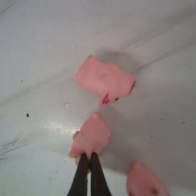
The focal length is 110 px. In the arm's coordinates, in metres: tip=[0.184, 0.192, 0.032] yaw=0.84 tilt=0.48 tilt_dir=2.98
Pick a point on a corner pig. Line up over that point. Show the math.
Corner pig: at (147, 184)
Where the gripper would land: (92, 145)
Offset right in the picture ≈ 0.047 m
Offset up in the picture ≈ -0.014 m
Picture right, in the arm's axes = (cos(yaw), sin(yaw)) = (cos(0.84), sin(0.84)) = (0.667, 0.745)
Picture up, in the arm's axes = (-sin(yaw), cos(yaw)) = (-0.745, 0.667)
Move = offset right × picture right + offset up × picture up = 0.047 × (0.667, 0.745) + (-0.014) × (-0.745, 0.667) = (0.042, 0.026) m
Target = tip + move = (0.184, 0.192) + (0.042, 0.026) = (0.226, 0.218) m
Distance to move = √(0.042² + 0.026²) = 0.049 m
Lined up to begin with (within 0.02 m)? 0.049 ≥ 0.02, so no
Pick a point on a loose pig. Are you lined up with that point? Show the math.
Loose pig: at (105, 81)
Where the gripper would land: (92, 145)
Offset right in the picture ≈ 0.015 m
Offset up in the picture ≈ 0.059 m
Picture right, in the arm's axes = (cos(yaw), sin(yaw)) = (cos(0.84), sin(0.84)) = (0.667, 0.745)
Picture up, in the arm's axes = (-sin(yaw), cos(yaw)) = (-0.745, 0.667)
Move = offset right × picture right + offset up × picture up = 0.015 × (0.667, 0.745) + 0.059 × (-0.745, 0.667) = (-0.034, 0.051) m
Target = tip + move = (0.184, 0.192) + (-0.034, 0.051) = (0.150, 0.243) m
Distance to move = √((-0.034)² + 0.051²) = 0.061 m
Lined up (within 0.02 m)? 0.061 ≥ 0.02, so no
